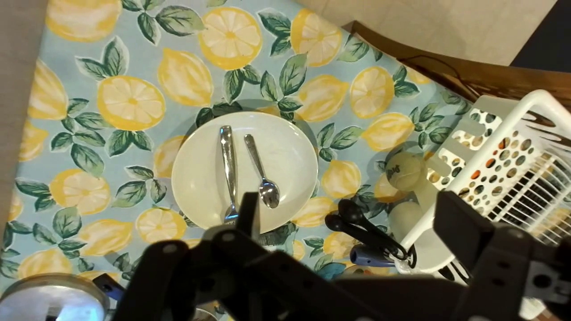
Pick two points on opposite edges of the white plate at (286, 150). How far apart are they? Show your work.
Actual size ≈ 21.4 cm
Edge pixels: (173, 166), (317, 176)
Apparent size = √((317 - 173)² + (176 - 166)²) = 144 px
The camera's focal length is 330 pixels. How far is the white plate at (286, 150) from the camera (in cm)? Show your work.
Depth = focal length × actual size / apparent size = 330 × 21.4 / 144 = 49.0 cm
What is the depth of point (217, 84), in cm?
43.5
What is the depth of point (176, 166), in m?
0.45
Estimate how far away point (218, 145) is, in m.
0.47
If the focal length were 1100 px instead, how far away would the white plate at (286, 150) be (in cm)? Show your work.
Depth = focal length × actual size / apparent size = 1100 × 21.4 / 144 = 163.5 cm
